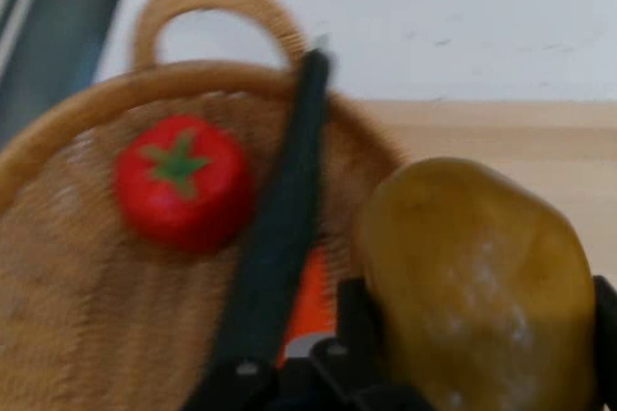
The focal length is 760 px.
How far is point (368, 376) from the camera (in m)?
0.13
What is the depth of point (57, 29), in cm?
87.1
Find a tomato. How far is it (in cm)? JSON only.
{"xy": [181, 181], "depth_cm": 41.1}
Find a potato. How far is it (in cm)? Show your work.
Pixel: (482, 290)
Endpoints: (378, 304), (593, 290)
Size in pixels = sqrt((593 - 378)^2 + (304 - 290)^2) = 215 px
Actual size ≈ 4.5 cm
Distance = focal length * actual size / size in pixels = 760 * 4.5 / 215 = 15.9 cm
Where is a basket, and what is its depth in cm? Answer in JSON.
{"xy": [27, 285], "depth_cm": 43.8}
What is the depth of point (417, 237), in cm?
16.4
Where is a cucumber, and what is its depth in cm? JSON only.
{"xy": [273, 247], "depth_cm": 37.2}
